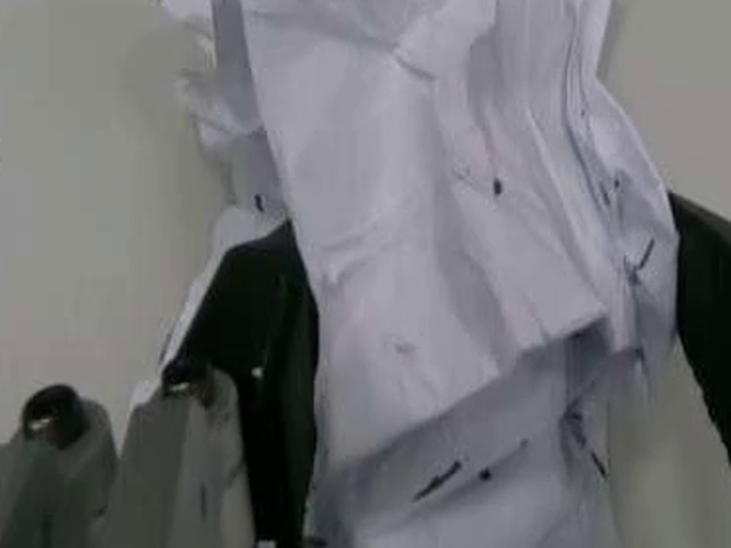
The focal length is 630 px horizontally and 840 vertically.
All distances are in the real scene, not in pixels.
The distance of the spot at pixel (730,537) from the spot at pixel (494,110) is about 79 mm.
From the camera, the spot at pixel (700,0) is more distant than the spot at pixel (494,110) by 52 mm.
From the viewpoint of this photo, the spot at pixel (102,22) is 194 mm away.
